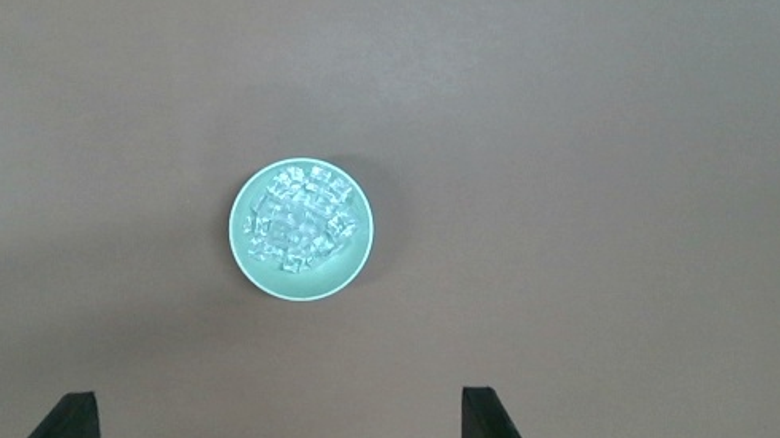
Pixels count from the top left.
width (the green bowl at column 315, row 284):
135 millimetres.
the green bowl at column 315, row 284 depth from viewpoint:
594 millimetres.
